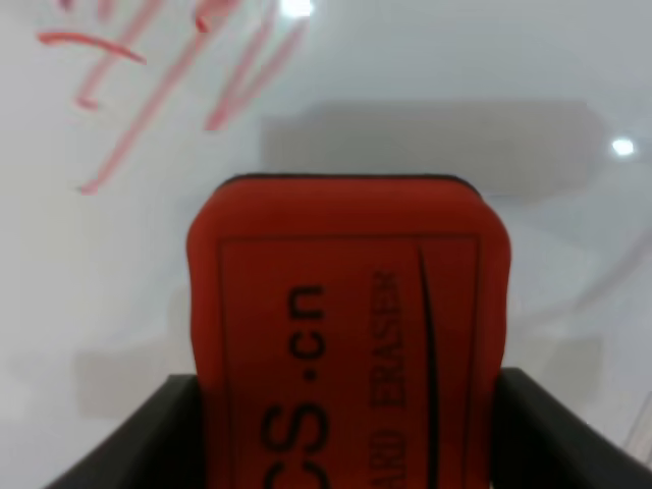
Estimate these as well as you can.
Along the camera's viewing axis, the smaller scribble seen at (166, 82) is 18.5 cm out.
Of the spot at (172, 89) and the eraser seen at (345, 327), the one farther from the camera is the spot at (172, 89).
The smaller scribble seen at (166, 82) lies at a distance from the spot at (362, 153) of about 6.2 cm.
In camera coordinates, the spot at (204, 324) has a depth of 10.9 cm.
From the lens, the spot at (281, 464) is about 11.3 cm away.
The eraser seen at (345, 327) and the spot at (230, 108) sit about 10.2 cm from each other.
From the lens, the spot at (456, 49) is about 18.6 cm away.
